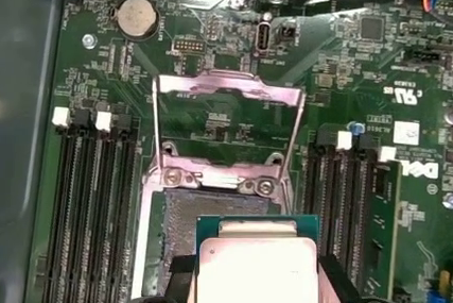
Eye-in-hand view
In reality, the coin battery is 2 centimeters wide.
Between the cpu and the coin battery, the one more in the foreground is the cpu.
